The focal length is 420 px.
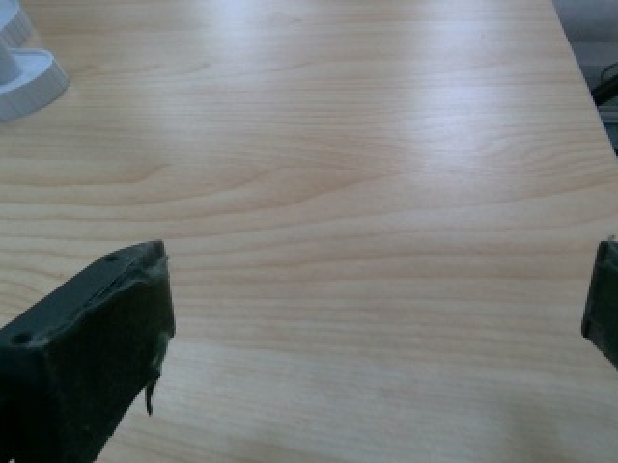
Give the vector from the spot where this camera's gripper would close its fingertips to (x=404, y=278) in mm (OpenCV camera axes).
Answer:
(15, 8, 31)

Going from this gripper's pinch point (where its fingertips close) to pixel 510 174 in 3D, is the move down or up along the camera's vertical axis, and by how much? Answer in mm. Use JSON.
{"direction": "up", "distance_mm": 32}

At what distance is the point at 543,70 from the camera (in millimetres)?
214

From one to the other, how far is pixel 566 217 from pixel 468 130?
0.062 metres

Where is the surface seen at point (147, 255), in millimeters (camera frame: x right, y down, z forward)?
(-30, 5, 82)

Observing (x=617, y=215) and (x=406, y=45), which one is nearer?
(x=617, y=215)

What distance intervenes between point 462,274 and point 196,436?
0.316ft

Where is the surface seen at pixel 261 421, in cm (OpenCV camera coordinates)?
(-1.3, 5.3, 11.9)

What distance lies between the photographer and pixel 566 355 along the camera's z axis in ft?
0.382

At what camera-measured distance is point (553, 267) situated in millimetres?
136

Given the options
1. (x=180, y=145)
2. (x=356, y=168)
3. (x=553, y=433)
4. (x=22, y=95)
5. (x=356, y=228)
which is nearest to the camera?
(x=553, y=433)

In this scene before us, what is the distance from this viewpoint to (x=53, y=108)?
0.255m

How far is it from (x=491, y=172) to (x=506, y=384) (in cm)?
9.0

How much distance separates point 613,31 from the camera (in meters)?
1.440

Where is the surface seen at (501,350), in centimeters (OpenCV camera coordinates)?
(5.7, 3.6, 12.1)

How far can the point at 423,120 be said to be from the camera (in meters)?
0.199

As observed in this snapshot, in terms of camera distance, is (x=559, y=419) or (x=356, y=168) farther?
(x=356, y=168)

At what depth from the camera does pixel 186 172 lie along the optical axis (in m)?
0.197

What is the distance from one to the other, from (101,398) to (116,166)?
163mm

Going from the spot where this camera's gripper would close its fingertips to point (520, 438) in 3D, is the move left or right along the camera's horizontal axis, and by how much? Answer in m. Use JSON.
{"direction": "right", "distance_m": 0.037}

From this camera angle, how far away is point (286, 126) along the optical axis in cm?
21.1

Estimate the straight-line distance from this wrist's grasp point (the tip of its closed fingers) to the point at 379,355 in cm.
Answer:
3.3

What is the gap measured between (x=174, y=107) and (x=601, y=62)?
62.73 inches

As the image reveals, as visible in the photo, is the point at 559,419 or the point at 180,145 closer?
the point at 559,419

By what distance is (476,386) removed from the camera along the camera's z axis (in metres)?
0.115

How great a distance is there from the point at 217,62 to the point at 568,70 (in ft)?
0.667

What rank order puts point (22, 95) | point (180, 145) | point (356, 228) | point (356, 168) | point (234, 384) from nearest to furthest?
point (234, 384)
point (356, 228)
point (356, 168)
point (180, 145)
point (22, 95)
